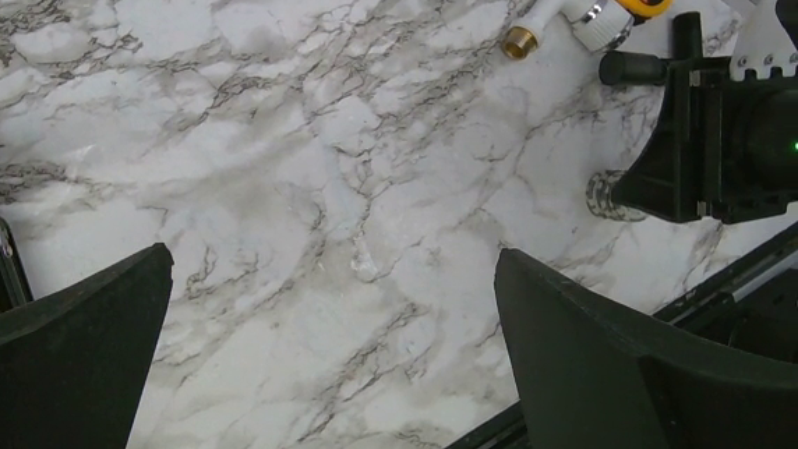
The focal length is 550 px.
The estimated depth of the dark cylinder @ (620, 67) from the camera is 429 mm.
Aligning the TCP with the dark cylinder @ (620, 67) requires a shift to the right.
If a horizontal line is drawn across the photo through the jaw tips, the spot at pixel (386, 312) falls below it.
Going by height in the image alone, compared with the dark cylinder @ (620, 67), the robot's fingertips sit lower.
